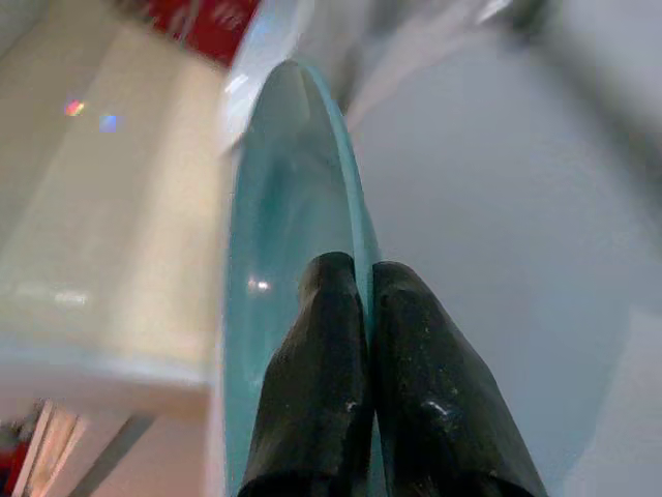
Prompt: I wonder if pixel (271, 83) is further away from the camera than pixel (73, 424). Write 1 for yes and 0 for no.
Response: 0

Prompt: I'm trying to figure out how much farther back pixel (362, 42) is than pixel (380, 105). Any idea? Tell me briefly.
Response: About 4.3 cm further away.

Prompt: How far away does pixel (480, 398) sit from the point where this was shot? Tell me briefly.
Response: 5.9 cm, roughly.

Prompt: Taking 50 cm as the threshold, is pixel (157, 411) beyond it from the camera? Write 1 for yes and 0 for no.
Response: 0

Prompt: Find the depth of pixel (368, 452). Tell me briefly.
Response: Around 6.2 cm.

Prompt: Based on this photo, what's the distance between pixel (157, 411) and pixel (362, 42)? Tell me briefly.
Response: Straight line: 34.5 cm.

